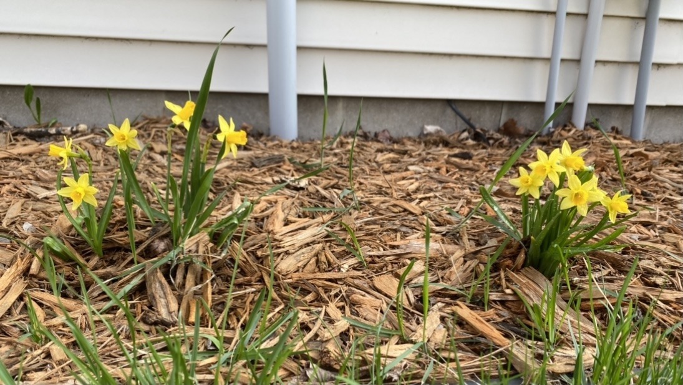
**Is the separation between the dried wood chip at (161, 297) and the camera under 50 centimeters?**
Nope

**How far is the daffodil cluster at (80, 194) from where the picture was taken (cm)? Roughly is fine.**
84 centimeters

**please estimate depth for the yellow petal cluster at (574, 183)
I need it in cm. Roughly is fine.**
83 centimeters

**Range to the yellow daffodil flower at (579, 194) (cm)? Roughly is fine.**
83 centimeters

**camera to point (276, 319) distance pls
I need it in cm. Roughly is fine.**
83 centimeters

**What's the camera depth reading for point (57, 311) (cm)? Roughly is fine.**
82 centimeters

